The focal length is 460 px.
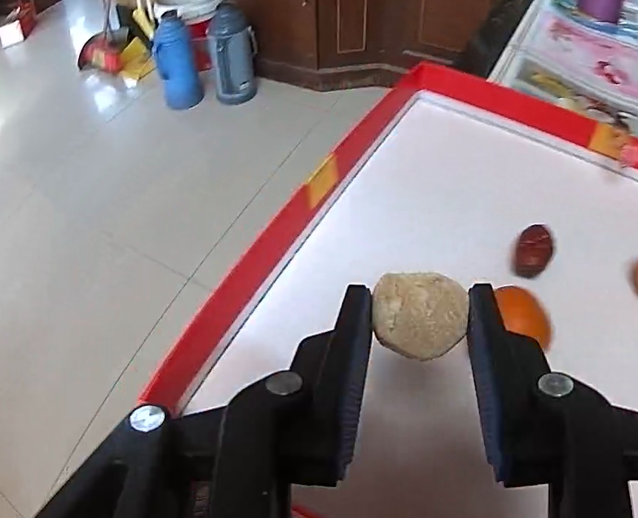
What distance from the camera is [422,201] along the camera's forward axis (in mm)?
239

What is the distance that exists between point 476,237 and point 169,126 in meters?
1.540

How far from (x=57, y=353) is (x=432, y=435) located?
1147 mm

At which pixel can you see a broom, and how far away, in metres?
(103, 57), 1.787 metres

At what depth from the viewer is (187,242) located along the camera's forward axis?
122.8 cm

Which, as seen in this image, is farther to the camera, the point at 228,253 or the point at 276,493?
the point at 228,253

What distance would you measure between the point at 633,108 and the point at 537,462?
15.05 inches

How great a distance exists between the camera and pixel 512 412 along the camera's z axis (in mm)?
73

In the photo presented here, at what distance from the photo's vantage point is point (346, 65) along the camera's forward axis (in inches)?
61.58

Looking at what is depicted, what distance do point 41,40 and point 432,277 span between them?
2.993 m

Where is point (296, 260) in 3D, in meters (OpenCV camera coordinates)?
(-0.011, 0.001, 0.220)

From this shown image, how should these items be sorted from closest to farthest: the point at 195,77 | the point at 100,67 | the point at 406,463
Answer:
1. the point at 406,463
2. the point at 195,77
3. the point at 100,67

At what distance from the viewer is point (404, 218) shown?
23.2 cm

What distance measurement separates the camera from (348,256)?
22.0cm

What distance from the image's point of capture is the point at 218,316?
0.184 meters

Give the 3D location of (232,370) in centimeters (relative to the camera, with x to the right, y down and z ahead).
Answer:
(-3.8, 4.8, 18.9)

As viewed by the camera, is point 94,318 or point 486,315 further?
point 94,318

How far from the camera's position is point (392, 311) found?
4.64 inches
